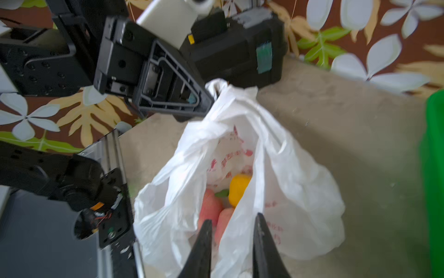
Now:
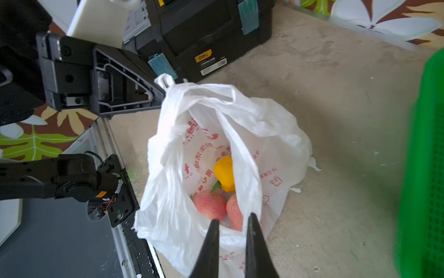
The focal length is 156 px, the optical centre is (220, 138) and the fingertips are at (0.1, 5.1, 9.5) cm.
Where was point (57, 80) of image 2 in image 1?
[110, 63]
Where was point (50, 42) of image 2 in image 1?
[117, 24]
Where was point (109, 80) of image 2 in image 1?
[159, 75]
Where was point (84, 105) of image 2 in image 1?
[126, 95]
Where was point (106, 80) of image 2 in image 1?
[155, 74]
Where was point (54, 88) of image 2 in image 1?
[105, 70]
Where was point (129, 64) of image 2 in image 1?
[183, 64]
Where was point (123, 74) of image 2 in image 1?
[175, 71]
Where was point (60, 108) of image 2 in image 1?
[103, 91]
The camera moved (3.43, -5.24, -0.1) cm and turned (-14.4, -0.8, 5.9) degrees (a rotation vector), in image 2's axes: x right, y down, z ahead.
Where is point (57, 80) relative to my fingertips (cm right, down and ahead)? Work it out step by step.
In image 1: (110, 63)
Lens distortion: small
Corrected for the turn = (110, 63) rotated by (14.4, 0.8, -5.9) degrees = (85, 23)
Parallax in y = 23 - 80 = -57 px
Pixels from centre = 23 - 138 = -115 px
Depth = (focal length * move down - pixels from centre * move ahead) / parallax = (156 * (-5.24) - (-115) * (-0.1)) / (-57) = (-817.44 - 11.5) / (-57) = -828.94 / (-57) = 14.5 cm
Right of the camera ~ -15.2 cm
Down from the camera ~ -5.0 cm
From the fingertips = (right, down, depth) - fingertips = (-15.2, -5.0, 14.5) - (0.1, 5.1, 9.5) = (-15.3, -10.1, 5.0) cm
Between the fingers? no
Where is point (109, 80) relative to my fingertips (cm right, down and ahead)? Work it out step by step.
In image 1: (159, 75)
Lens distortion: small
Corrected for the turn = (159, 75) rotated by (14.4, 0.8, -5.9) degrees = (144, 32)
Parallax in y = 32 - 80 = -48 px
Pixels from centre = 32 - 138 = -106 px
Depth = (focal length * move down - pixels from centre * move ahead) / parallax = (156 * (-5.24) - (-106) * (-0.1)) / (-48) = (-817.44 - 10.6) / (-48) = -828.04 / (-48) = 17.3 cm
Right of the camera ~ -12.4 cm
Down from the camera ~ -6.0 cm
From the fingertips = (right, down, depth) - fingertips = (-12.4, -6.0, 17.3) - (0.1, 5.1, 9.5) = (-12.5, -11.1, 7.8) cm
Between the fingers? no
